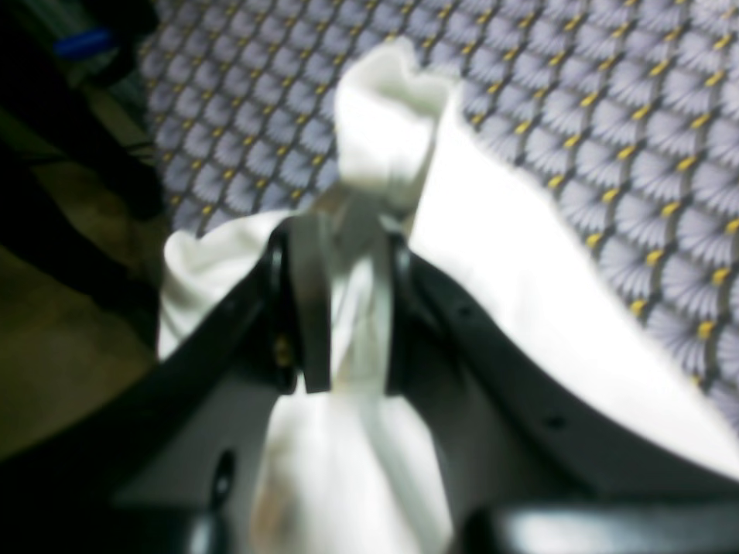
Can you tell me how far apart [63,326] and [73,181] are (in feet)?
1.610

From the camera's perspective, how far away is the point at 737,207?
214 millimetres

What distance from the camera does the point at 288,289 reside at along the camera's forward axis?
0.095 m

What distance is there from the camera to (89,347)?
1125mm

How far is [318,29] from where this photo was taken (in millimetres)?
300

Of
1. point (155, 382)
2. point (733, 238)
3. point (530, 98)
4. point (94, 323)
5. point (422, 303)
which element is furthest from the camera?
point (94, 323)

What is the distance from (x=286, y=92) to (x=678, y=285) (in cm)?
25.2

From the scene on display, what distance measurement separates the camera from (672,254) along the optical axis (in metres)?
0.212

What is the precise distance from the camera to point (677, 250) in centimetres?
21.2

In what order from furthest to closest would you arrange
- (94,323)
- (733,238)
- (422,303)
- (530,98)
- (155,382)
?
1. (94,323)
2. (530,98)
3. (733,238)
4. (422,303)
5. (155,382)

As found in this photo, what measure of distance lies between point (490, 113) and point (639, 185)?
0.089 meters

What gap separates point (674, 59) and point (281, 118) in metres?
0.234

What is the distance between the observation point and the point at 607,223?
22.0 cm

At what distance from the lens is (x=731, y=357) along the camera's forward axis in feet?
0.635

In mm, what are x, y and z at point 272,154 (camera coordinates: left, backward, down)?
(62, -269, -78)

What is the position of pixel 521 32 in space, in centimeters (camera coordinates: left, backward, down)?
(-9.6, -27.2, -15.5)

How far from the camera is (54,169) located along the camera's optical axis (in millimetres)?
1352

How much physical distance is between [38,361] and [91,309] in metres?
0.200

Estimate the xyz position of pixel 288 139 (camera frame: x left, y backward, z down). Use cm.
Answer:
(5.3, -27.1, -8.8)

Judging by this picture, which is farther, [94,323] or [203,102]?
[94,323]

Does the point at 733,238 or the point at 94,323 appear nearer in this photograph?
the point at 733,238

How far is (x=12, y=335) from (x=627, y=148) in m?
1.527
